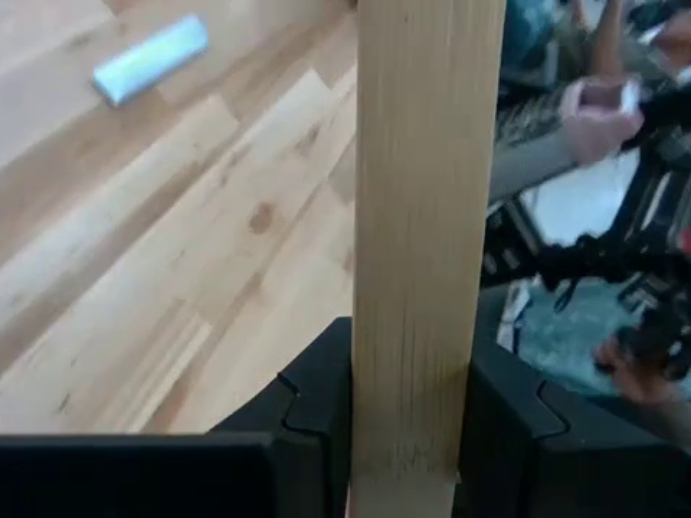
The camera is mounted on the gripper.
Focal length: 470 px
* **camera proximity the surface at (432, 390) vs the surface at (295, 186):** The surface at (432, 390)
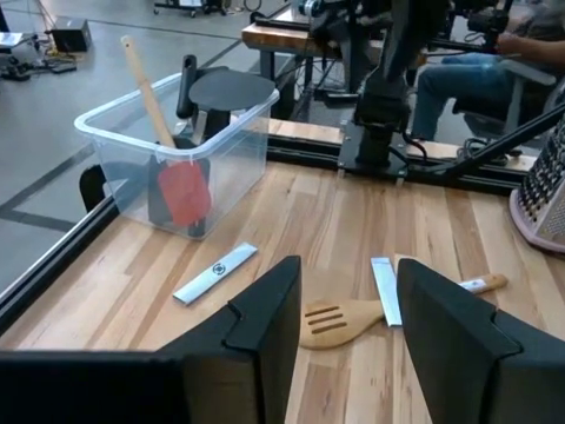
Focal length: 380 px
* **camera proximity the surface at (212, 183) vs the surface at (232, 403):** The surface at (232, 403)
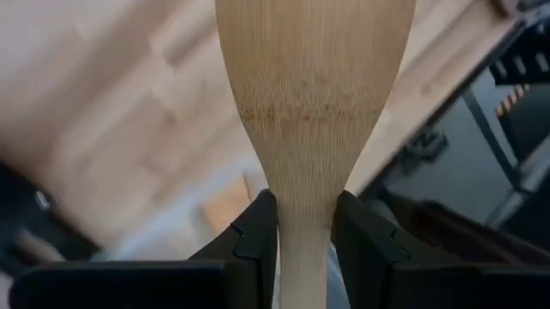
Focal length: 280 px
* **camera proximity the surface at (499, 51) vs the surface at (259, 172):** The surface at (259, 172)
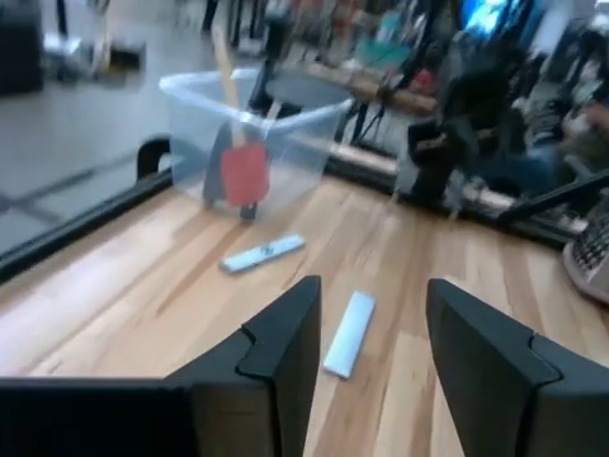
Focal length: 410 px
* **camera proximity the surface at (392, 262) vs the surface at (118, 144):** The surface at (392, 262)
